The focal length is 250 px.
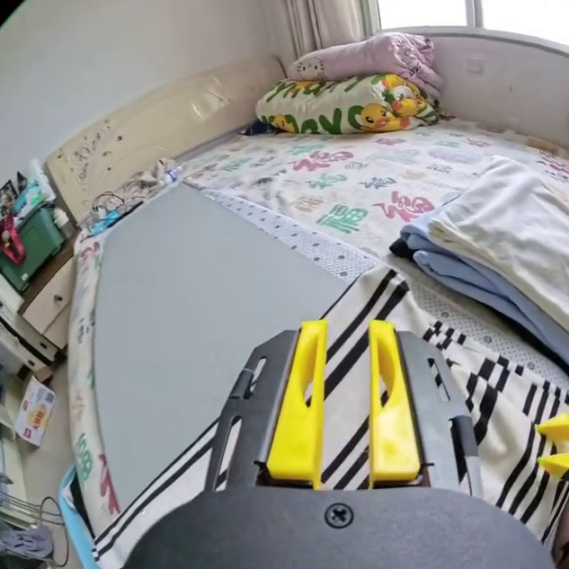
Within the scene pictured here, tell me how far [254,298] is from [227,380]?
0.518 feet

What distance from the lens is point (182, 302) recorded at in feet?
1.753

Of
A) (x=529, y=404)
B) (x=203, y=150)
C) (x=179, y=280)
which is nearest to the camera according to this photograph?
(x=529, y=404)

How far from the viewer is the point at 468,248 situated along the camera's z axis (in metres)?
0.319

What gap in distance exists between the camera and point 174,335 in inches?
18.27

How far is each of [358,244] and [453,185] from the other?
1.340ft

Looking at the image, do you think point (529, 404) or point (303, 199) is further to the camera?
point (303, 199)

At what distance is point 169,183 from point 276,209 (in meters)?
1.206

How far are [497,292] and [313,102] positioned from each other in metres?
1.578

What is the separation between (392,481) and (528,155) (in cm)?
145.5

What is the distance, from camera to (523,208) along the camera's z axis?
0.302 m

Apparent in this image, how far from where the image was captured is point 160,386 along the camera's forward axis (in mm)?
393

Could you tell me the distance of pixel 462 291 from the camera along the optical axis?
336 millimetres

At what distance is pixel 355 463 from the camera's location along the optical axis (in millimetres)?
214

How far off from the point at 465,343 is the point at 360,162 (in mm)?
807

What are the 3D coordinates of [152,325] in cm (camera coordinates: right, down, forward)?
(-29.0, 8.0, 51.6)

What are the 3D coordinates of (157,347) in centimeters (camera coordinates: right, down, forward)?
(-24.9, 11.2, 45.5)

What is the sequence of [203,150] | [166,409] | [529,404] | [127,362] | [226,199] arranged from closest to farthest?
[529,404], [166,409], [127,362], [226,199], [203,150]

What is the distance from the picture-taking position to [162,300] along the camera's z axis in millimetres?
572

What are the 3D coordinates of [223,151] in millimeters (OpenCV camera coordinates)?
(-480, -966, 1734)

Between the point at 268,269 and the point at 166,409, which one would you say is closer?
the point at 166,409

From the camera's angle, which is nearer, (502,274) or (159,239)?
(502,274)

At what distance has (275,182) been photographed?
2.917ft
